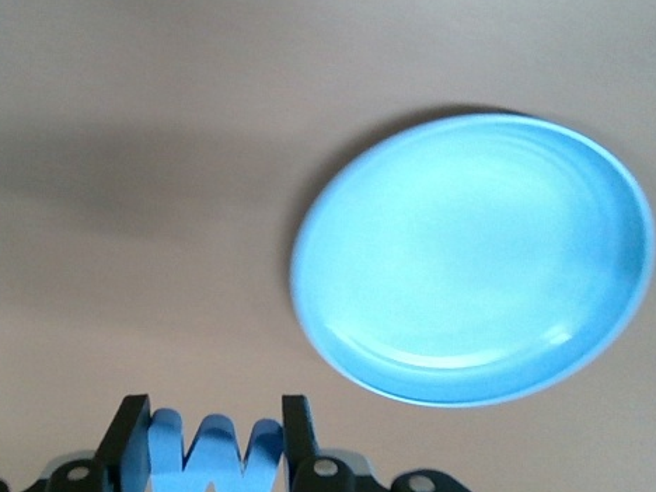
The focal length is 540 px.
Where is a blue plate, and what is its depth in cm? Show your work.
Pixel: (474, 258)
Endpoints: (292, 260), (653, 260)
Span in pixels = 653 − 292 = 361 px
Physical span ≈ 19.7 cm
Distance from the camera = focal length × physical span ÷ span in pixels = 540 × 19.7 ÷ 361 = 29.5 cm
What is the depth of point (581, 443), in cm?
39.3
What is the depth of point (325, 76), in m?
0.286
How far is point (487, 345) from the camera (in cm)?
34.8
